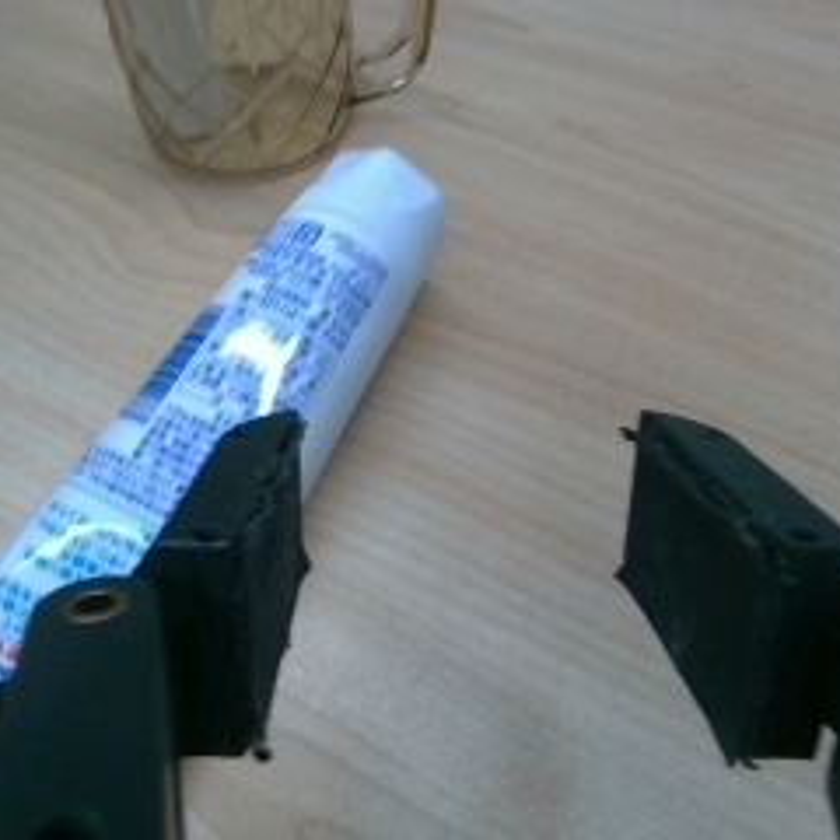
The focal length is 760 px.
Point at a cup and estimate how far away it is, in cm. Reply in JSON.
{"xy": [246, 68], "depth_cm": 22.0}
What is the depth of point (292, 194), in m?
0.241
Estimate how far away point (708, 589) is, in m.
0.080
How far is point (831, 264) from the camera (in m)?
0.222
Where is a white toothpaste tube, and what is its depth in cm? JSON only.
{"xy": [281, 344], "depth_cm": 16.2}
